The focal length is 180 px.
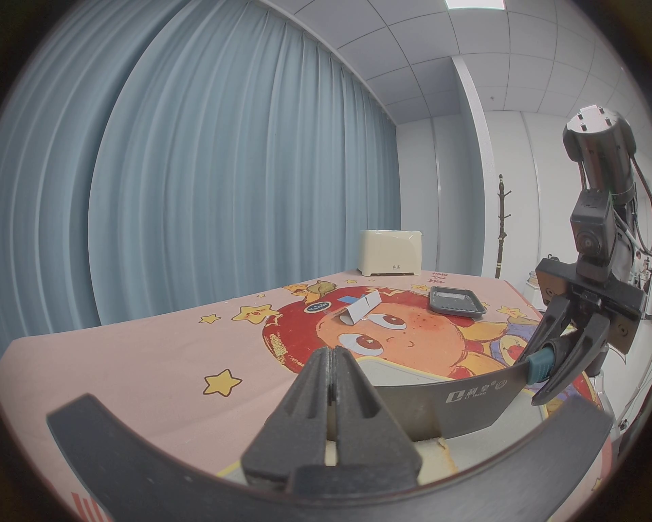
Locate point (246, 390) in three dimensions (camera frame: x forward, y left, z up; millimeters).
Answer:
(128, 70, -117)

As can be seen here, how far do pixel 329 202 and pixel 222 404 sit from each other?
1345 mm

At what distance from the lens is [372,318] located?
10.99 inches

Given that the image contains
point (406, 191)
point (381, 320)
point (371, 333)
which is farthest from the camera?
point (406, 191)

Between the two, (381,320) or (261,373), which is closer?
(261,373)

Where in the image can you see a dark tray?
[456, 301]

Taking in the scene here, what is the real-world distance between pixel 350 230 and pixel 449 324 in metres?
1.386

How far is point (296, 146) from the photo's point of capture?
1.000 meters

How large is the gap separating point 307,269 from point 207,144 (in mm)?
958

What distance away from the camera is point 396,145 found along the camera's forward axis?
8.161 feet

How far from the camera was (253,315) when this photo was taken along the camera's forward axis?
28.8cm

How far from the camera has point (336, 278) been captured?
1.852 ft

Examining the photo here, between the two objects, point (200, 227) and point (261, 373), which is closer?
point (261, 373)

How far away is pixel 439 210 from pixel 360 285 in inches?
98.34

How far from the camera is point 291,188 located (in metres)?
1.037

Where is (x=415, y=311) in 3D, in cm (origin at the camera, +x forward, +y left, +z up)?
(30.3, -16.9, -9.5)

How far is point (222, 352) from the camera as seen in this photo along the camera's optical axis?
0.177 metres

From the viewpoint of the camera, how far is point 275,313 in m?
0.297
